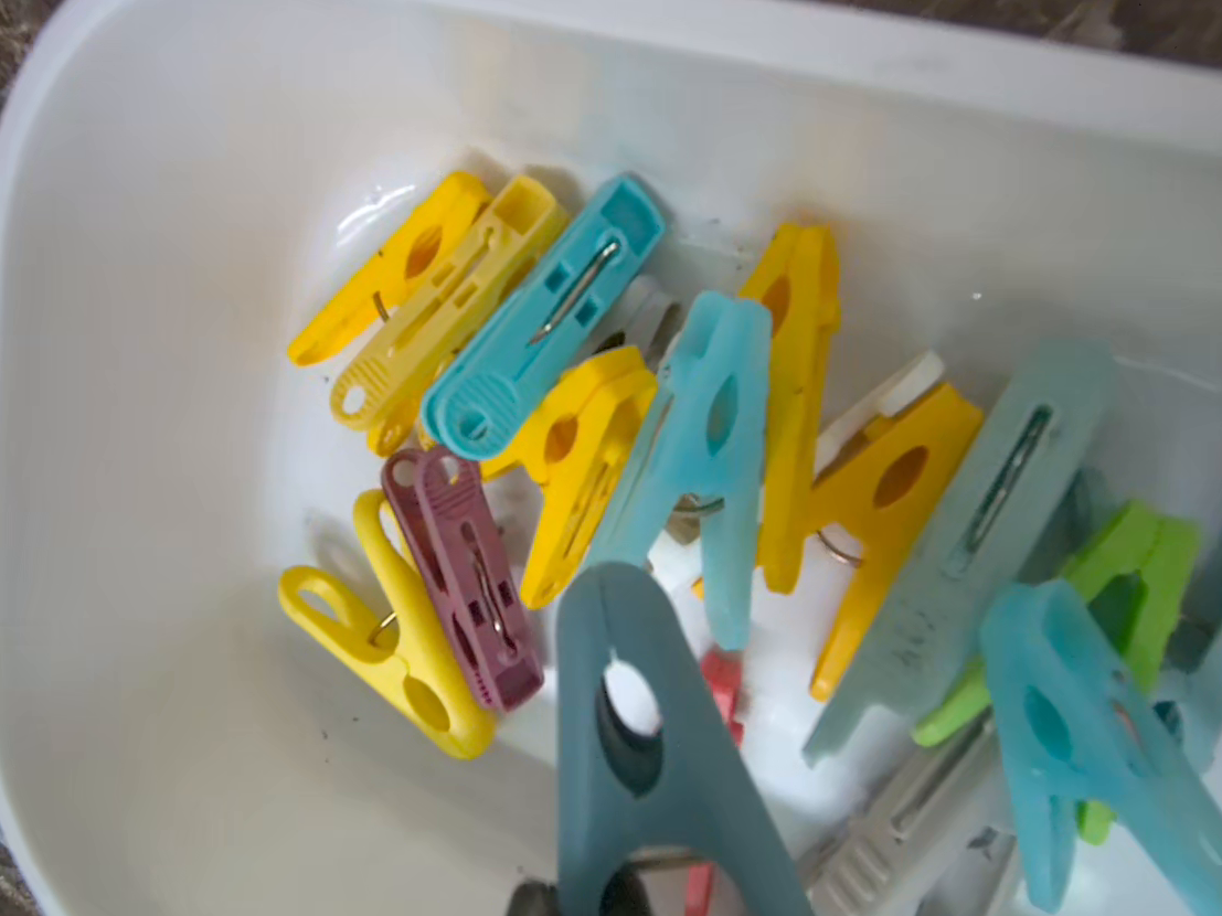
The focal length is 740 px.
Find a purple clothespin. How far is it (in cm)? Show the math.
Position in the image: (429, 482)
Edge pixels: (417, 450), (527, 699)
Span in pixels = √((527 − 417)² + (699 − 450)²) = 272 px
Real span ≈ 5.7 cm
Distance from the camera = focal length × real span / span in pixels = 740 × 5.7 / 272 = 15.5 cm
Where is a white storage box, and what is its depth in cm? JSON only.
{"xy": [194, 64], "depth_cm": 11.1}
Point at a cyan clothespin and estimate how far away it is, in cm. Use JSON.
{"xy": [1084, 735], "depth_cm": 10.2}
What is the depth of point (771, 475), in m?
0.118
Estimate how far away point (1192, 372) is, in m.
0.116
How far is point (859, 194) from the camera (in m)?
0.114
